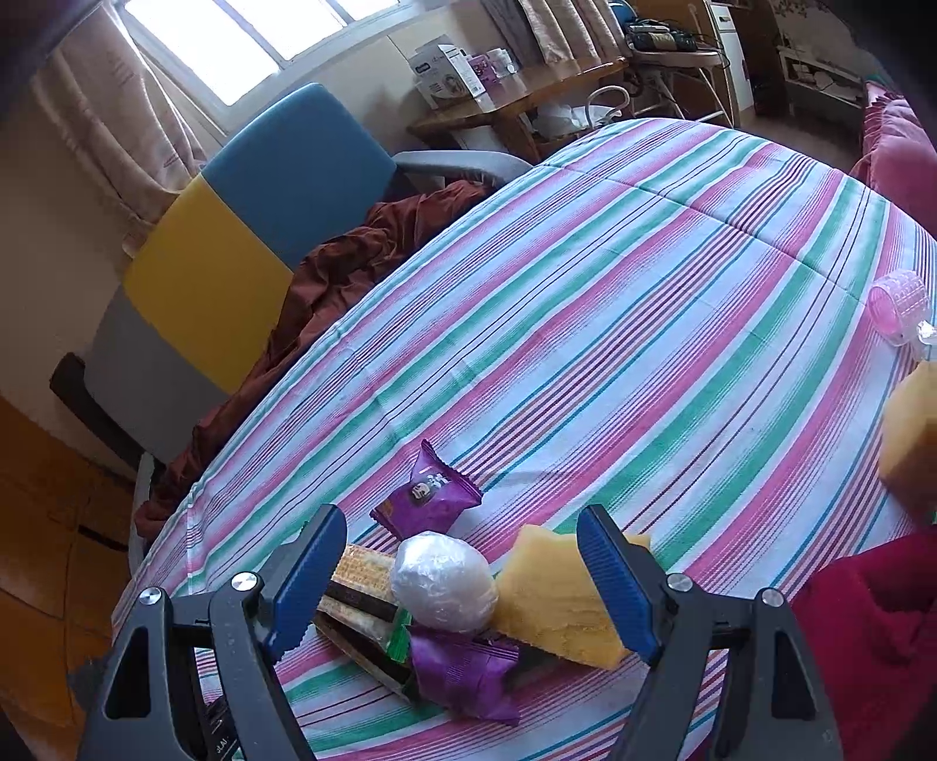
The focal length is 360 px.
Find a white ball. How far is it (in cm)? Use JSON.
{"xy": [440, 577], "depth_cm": 12.8}
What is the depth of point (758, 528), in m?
0.12
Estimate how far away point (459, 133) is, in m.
0.95
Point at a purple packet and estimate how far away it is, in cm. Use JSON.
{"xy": [437, 492], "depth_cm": 19.7}
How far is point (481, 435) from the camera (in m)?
0.23
